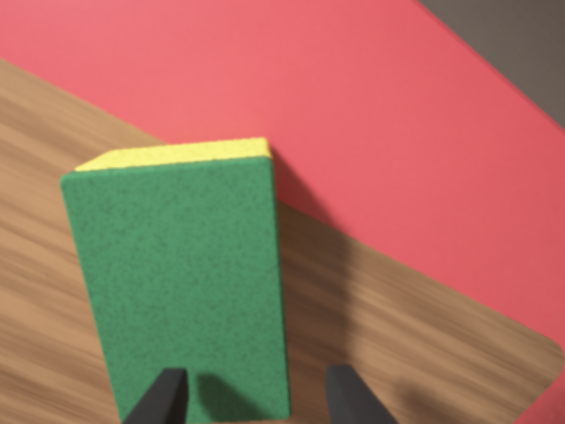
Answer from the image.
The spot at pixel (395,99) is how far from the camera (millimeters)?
It's about 123 mm away.
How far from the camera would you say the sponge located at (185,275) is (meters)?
I'd estimate 0.102 m.
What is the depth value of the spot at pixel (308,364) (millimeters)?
I'd estimate 159 mm.
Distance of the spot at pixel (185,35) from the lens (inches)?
It's roughly 4.4 in from the lens.
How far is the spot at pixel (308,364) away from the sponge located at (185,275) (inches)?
3.3 in
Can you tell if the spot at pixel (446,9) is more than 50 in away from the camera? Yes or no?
no
